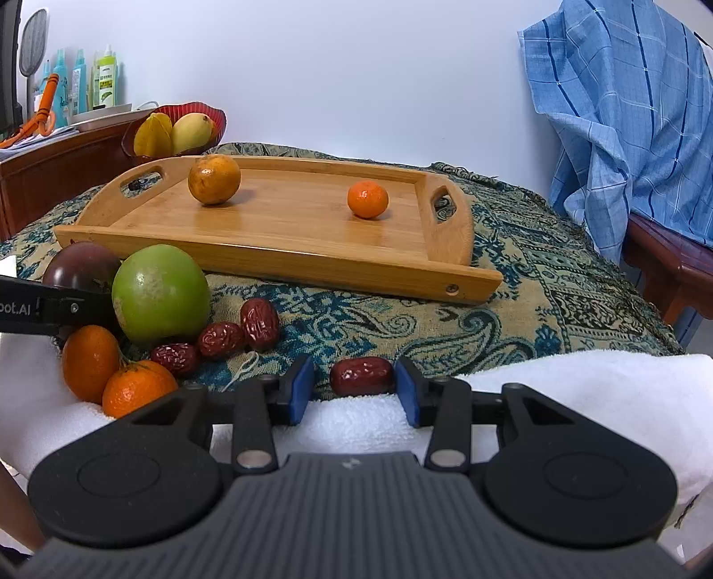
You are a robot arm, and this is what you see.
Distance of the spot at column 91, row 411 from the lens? ~109 millimetres
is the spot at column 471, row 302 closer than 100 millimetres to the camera no
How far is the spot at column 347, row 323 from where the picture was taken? ~194 millimetres
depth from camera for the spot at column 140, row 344 ~147 millimetres
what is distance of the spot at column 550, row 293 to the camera ~239 millimetres
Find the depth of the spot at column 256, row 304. ~177 millimetres
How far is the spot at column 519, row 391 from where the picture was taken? ~83 millimetres
